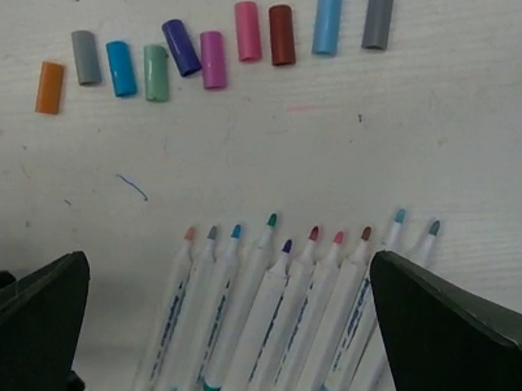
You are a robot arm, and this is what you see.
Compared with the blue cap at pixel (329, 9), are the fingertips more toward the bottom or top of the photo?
Bottom.
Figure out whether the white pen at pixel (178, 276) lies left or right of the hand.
left
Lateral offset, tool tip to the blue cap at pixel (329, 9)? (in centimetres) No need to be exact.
right by 5
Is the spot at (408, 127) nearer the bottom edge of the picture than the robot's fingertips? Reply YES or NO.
NO.
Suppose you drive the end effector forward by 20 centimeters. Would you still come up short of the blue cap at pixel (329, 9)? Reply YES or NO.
NO.
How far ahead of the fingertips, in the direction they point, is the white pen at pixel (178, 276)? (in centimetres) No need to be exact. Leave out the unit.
7
